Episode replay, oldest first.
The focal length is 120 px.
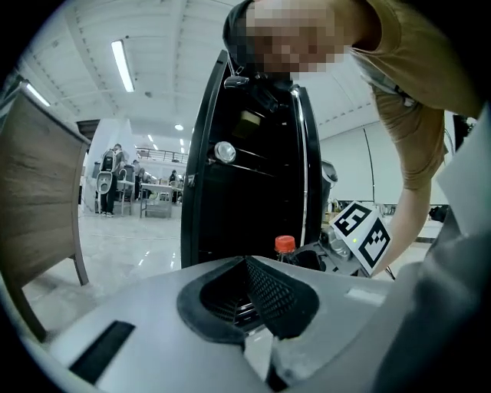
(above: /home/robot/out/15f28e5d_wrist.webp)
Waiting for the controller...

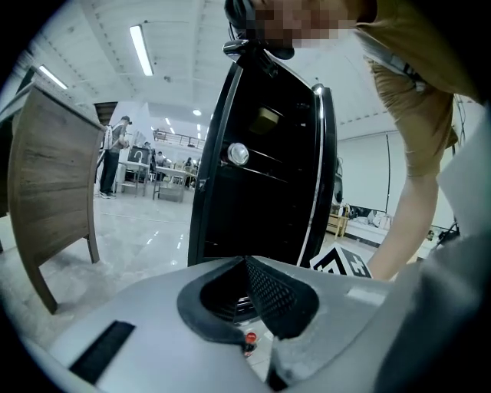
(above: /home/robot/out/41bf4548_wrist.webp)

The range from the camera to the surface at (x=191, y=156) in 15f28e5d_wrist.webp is 0.2 m.
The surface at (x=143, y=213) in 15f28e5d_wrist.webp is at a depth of 2.4 m.
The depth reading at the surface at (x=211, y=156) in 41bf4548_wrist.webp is 0.2 m.
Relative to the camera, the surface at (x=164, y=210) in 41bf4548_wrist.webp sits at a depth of 1.8 m.
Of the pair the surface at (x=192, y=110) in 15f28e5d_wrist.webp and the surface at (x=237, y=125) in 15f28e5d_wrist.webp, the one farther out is the surface at (x=192, y=110) in 15f28e5d_wrist.webp.
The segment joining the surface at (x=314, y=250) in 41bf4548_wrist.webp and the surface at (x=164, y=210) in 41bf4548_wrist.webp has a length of 2.2 m.
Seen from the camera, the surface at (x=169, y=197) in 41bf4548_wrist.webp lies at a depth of 2.7 m.
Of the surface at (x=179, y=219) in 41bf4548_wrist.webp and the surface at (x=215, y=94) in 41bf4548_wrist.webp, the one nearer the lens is the surface at (x=179, y=219) in 41bf4548_wrist.webp.
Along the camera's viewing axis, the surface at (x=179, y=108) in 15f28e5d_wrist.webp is 2.4 m out.
